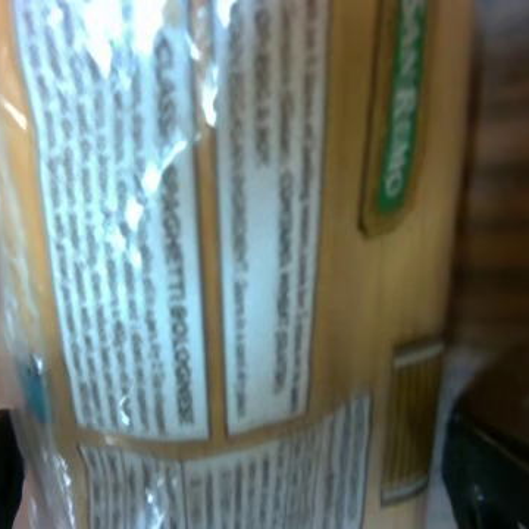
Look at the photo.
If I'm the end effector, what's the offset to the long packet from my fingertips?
0.1in to the left, 2.4in up and 0.7in back
